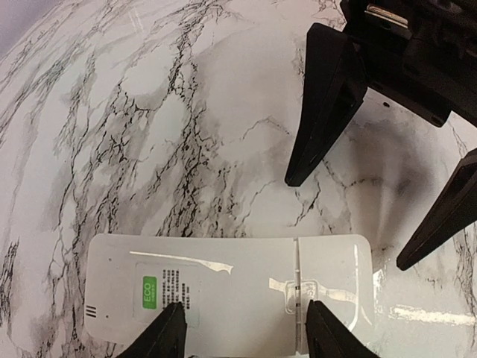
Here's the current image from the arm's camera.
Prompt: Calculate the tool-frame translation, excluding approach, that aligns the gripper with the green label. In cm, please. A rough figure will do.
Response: Go 4 centimeters left and 0 centimeters up.

